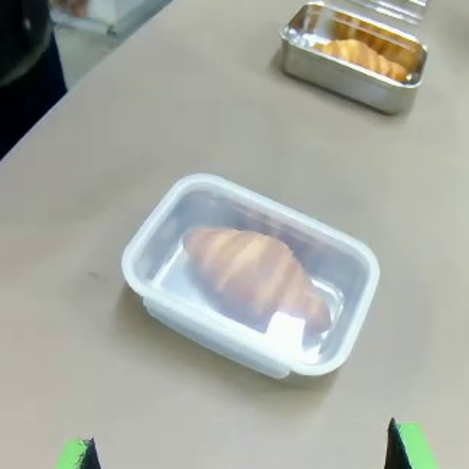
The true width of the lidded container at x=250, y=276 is 8.0 inches.
